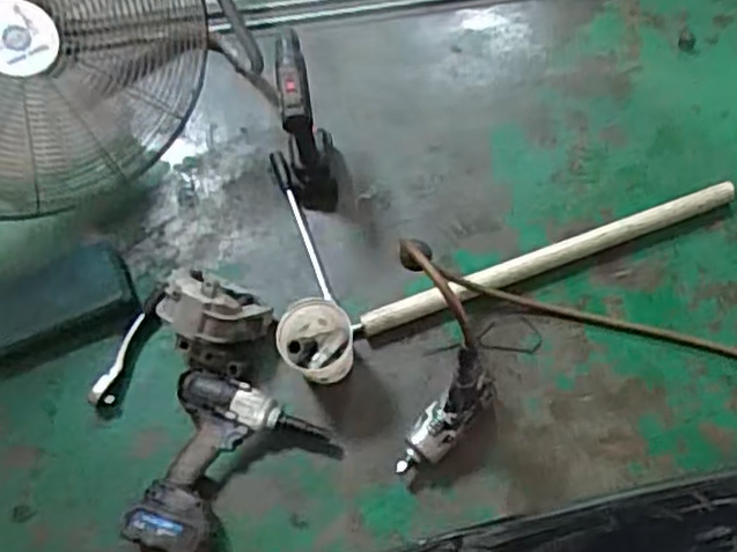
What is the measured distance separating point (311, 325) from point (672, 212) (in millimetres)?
666

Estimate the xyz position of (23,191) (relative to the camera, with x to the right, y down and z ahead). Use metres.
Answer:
(-0.531, -0.131, 1.287)

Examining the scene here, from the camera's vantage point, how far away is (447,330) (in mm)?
1274

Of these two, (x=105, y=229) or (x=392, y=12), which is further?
(x=392, y=12)

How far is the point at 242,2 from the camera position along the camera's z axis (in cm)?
161.2

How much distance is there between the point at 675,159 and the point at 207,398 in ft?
3.03

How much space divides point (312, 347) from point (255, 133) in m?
0.43

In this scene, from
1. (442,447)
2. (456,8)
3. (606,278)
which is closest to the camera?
(442,447)

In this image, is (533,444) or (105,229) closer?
(533,444)

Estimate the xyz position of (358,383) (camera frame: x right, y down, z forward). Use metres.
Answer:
(-0.014, 0.178, 1.278)

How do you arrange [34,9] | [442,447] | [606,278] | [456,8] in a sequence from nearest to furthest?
[34,9], [442,447], [606,278], [456,8]

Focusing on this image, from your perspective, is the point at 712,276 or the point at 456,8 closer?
the point at 712,276

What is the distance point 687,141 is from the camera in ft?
4.54

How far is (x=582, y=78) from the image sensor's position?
1.45m

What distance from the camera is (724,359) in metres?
1.21

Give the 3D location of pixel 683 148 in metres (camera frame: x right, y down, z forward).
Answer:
(0.589, -0.239, 1.378)

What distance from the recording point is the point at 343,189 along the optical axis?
4.493ft

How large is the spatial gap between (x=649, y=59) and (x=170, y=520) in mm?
1175

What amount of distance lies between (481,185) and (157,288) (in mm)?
563

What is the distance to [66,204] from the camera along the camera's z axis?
4.436 feet

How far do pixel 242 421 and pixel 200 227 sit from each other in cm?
36.3

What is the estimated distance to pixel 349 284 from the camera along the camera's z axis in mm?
1331

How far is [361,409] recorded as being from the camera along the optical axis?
4.148ft
